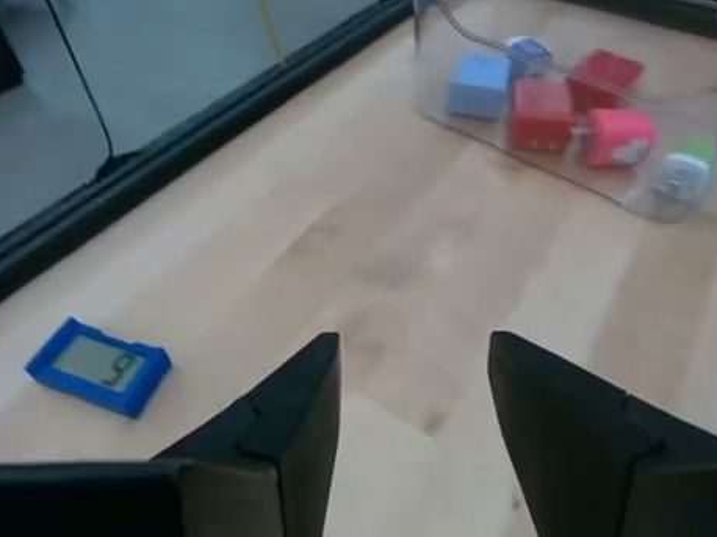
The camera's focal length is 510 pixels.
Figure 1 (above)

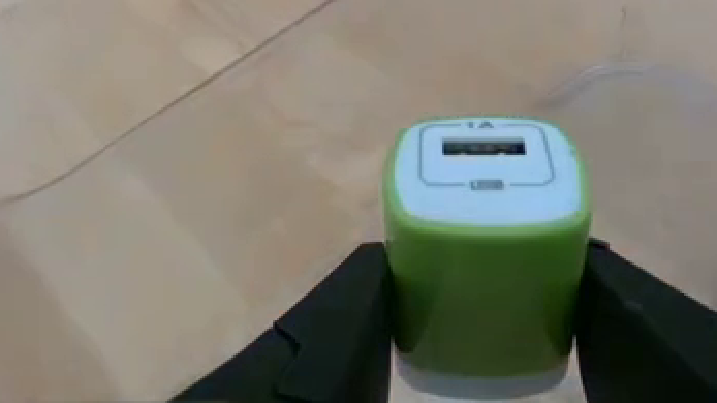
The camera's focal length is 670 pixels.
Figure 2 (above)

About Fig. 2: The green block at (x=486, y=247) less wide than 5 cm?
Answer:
yes
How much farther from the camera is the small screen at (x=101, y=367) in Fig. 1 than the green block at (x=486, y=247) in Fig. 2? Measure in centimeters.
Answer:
17.9
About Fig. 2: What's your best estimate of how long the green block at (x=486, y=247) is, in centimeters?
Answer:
4.2
